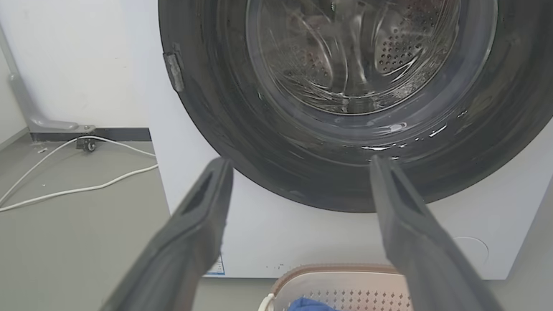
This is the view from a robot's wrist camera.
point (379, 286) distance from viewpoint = 544 mm
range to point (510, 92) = 407 mm
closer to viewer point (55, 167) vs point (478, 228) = point (478, 228)
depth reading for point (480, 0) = 396 mm
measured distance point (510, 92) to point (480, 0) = 117 mm
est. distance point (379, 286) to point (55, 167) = 1043 mm
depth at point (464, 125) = 445 mm
